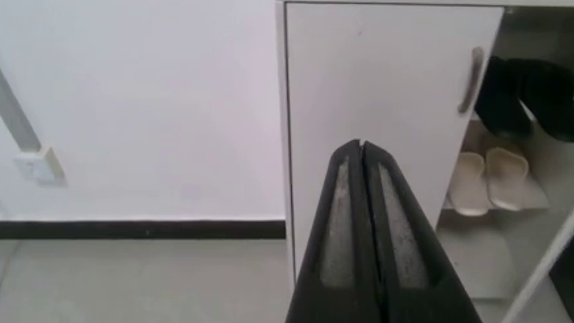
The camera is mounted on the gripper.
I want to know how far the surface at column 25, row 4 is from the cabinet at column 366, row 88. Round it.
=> 60 cm
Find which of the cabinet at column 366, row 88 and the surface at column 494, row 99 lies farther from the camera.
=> the surface at column 494, row 99
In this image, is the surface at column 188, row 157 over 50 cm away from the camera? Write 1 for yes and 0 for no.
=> 1
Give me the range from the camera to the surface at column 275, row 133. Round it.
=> 90 cm
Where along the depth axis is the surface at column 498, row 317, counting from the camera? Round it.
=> 91 cm
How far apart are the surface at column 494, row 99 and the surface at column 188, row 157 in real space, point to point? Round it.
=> 62 cm
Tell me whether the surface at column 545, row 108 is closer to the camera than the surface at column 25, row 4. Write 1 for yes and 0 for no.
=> 1
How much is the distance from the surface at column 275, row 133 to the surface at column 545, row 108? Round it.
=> 50 cm
